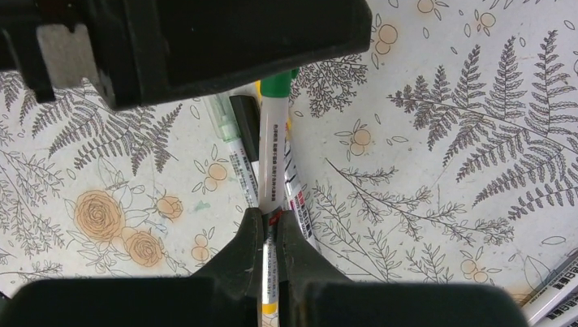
1. So how far is pixel (313, 242) from pixel (513, 85)?
Options: 7 cm | 15 cm
15 cm
2. Looking at this photo, what's the depth of pixel (519, 6)?
Options: 38 cm | 19 cm
19 cm
3. Check which of pixel (265, 15) and pixel (127, 259) is farther from the camera.
Options: pixel (127, 259) | pixel (265, 15)
pixel (127, 259)
